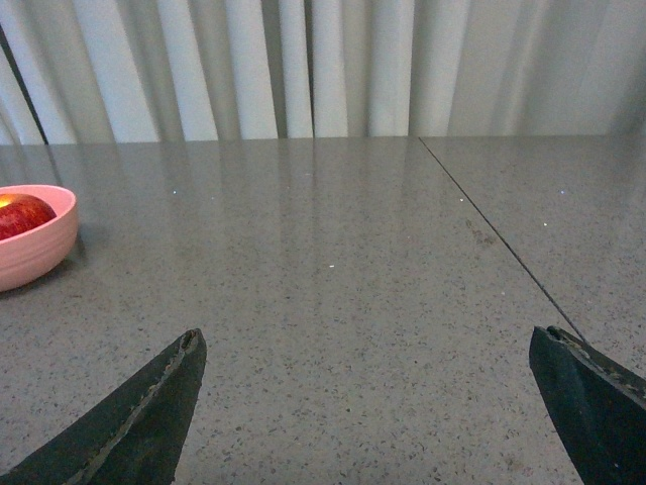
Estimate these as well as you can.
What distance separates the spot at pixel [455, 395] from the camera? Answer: Around 23.2 cm.
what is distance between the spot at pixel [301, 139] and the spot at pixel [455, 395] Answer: Around 55.3 cm.
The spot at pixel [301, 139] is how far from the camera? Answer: Around 69.9 cm.
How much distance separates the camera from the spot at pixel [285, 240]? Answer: Around 39.1 cm.
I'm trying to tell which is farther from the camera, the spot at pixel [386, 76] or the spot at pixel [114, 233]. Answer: The spot at pixel [386, 76].
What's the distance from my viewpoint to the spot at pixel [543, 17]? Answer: Around 65.1 cm.
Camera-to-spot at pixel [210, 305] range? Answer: Around 30.6 cm.
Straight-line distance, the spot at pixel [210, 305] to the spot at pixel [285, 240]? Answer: Around 11.1 cm.
